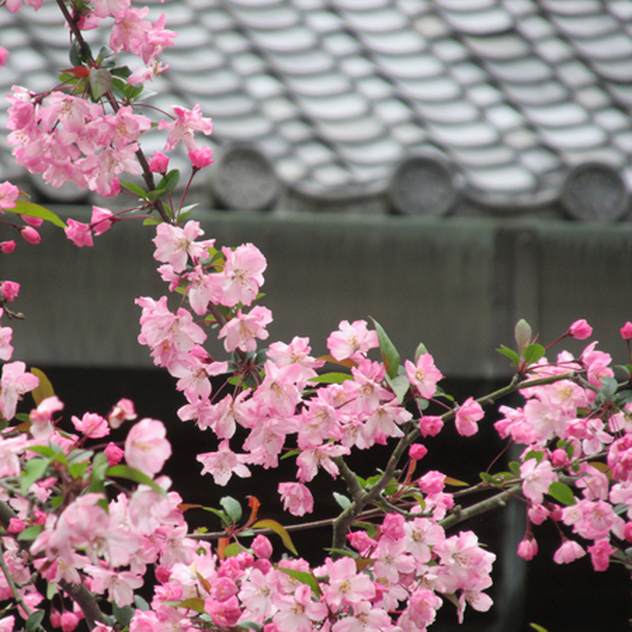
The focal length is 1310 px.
[request] How wide is the pink blossom at (146, 447), for grasping purposes (cm)? Answer in JSON.
[reply] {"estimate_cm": 3.5}
[request] Distance of the pink blossom at (146, 447) from the lens (cm)? Answer in JSON.
[reply] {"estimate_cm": 82.9}
